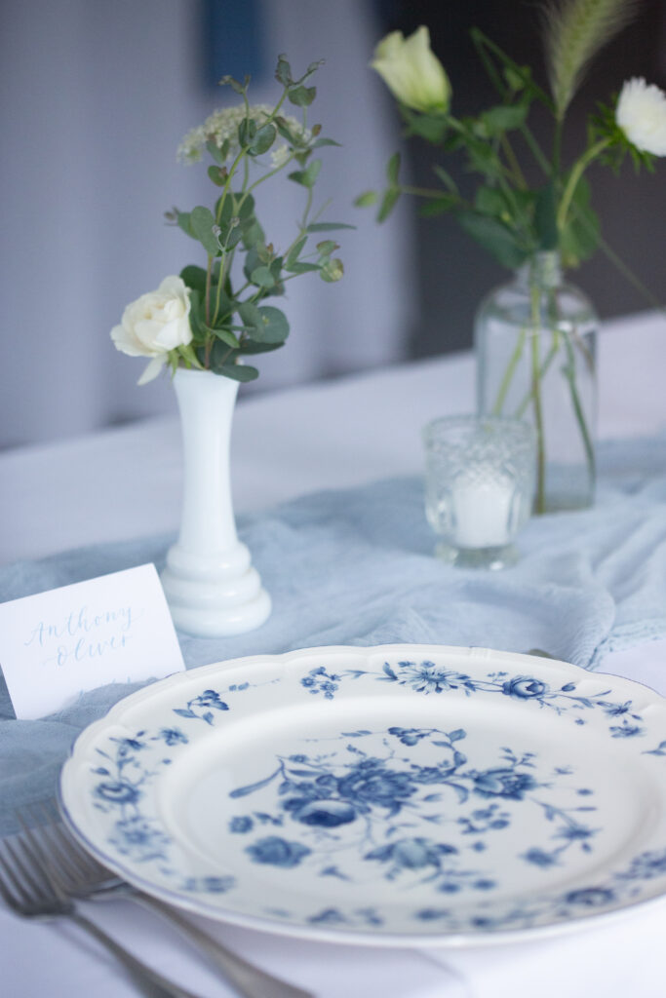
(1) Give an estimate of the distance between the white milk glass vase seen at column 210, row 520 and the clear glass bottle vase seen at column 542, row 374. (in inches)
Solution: 11.1 in
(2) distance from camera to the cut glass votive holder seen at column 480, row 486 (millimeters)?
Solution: 988 mm
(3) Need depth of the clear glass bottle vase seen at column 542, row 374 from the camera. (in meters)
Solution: 1.092 m
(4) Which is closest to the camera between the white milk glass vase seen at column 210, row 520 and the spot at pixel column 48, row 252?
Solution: the white milk glass vase seen at column 210, row 520
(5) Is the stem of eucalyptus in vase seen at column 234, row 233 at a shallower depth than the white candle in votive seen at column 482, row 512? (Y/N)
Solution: Y
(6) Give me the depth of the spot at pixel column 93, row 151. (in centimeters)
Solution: 145.3 cm
